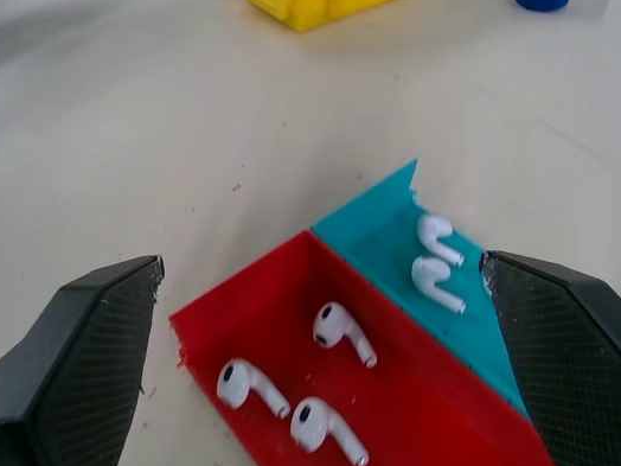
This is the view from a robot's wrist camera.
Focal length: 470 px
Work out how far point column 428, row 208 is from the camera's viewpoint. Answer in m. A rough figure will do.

0.27 metres

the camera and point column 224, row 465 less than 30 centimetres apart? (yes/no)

Yes

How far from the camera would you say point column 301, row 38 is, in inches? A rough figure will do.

16 inches

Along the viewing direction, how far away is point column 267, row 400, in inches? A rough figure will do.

7 inches

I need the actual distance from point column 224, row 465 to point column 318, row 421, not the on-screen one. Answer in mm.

42 millimetres

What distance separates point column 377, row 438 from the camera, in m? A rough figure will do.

0.18 metres

